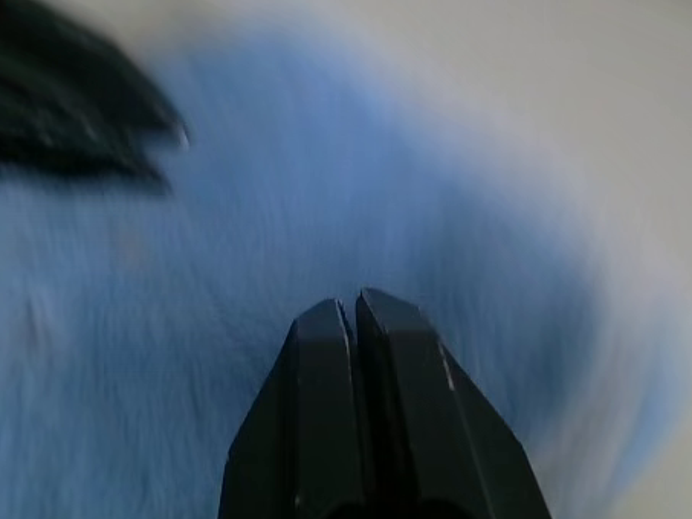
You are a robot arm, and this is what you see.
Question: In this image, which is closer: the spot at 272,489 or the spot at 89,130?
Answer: the spot at 272,489

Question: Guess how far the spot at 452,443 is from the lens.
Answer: 6.4 centimetres

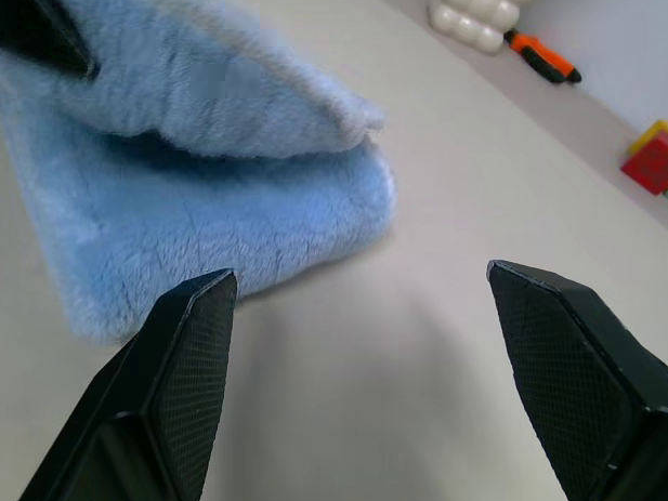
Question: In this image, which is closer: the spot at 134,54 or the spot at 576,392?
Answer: the spot at 576,392

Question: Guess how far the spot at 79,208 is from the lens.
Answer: 12.2 centimetres

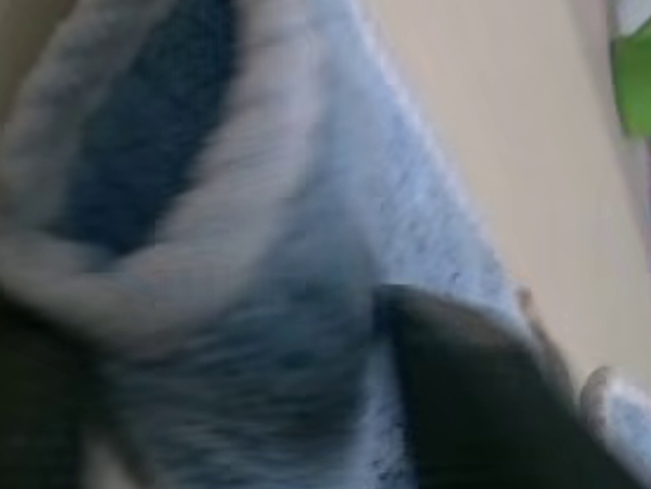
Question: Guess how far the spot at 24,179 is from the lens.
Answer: 8.6 centimetres

